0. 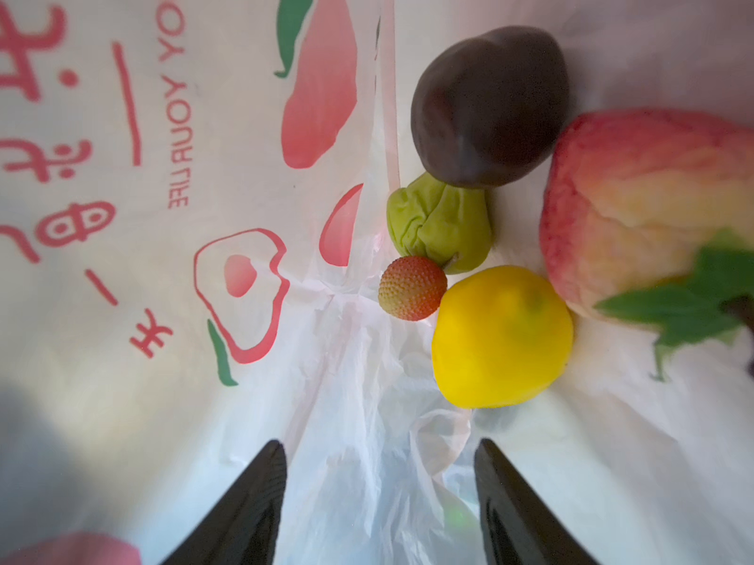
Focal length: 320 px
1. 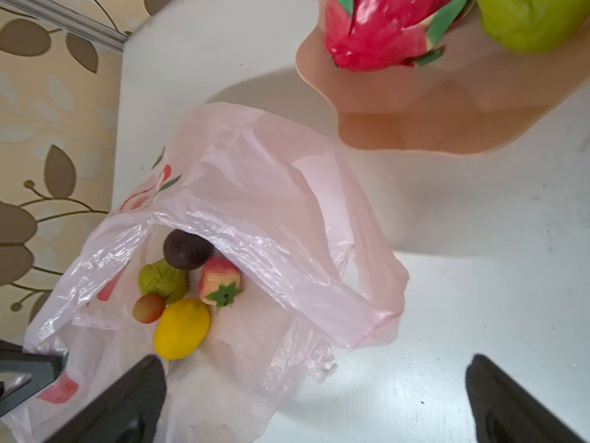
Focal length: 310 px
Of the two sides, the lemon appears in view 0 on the right.
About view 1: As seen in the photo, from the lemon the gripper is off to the right.
